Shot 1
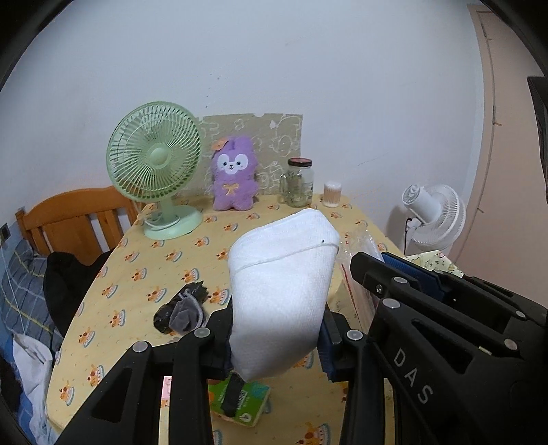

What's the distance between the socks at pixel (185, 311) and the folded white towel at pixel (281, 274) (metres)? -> 0.197 meters
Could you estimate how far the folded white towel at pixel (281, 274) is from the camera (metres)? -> 0.093 meters
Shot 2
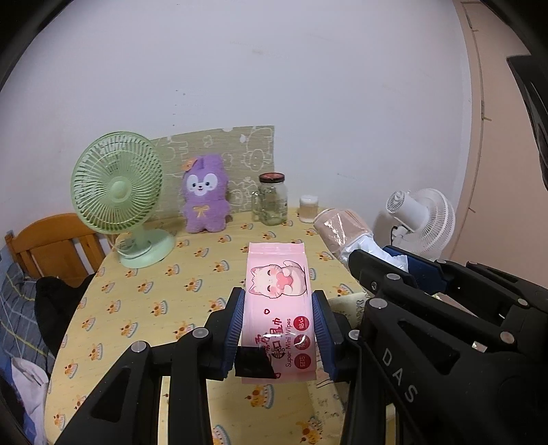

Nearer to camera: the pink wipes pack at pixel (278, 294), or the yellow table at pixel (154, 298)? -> the pink wipes pack
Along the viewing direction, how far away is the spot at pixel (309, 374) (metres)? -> 0.094 meters
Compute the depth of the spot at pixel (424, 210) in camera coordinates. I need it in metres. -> 0.622 meters
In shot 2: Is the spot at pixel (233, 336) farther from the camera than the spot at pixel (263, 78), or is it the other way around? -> the spot at pixel (263, 78)
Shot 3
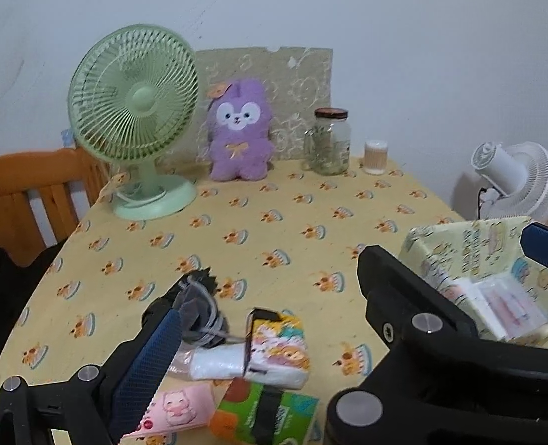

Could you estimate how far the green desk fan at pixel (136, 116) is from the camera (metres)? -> 0.389 meters
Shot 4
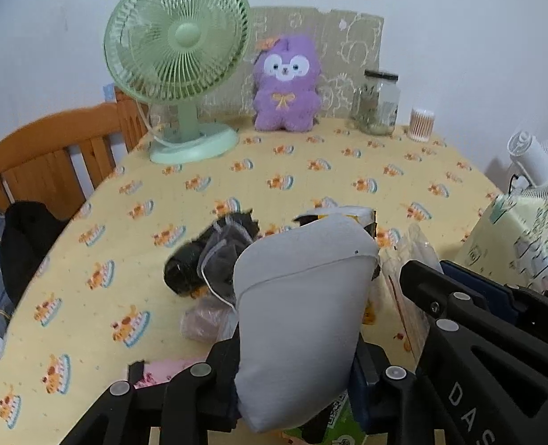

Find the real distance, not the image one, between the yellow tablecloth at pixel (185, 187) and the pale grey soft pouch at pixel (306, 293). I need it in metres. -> 0.322 meters
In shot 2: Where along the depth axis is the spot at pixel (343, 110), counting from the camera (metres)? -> 0.576 meters
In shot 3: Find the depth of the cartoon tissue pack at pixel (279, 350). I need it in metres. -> 0.236 meters
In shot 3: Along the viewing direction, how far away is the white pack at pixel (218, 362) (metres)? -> 0.249 meters
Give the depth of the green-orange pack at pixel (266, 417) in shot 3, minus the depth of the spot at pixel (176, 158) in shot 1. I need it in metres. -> -0.184 meters
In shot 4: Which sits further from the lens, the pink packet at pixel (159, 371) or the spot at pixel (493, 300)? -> the pink packet at pixel (159, 371)
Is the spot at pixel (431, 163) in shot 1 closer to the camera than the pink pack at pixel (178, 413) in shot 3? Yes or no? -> no
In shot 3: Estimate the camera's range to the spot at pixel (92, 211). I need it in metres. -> 0.545 meters
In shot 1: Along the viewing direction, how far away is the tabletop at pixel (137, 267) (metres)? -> 0.378 meters
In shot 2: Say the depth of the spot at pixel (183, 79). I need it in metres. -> 0.435 meters
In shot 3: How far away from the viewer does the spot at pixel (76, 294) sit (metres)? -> 0.340 meters
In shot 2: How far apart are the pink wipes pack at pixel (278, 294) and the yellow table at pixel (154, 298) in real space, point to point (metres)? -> 0.356 meters
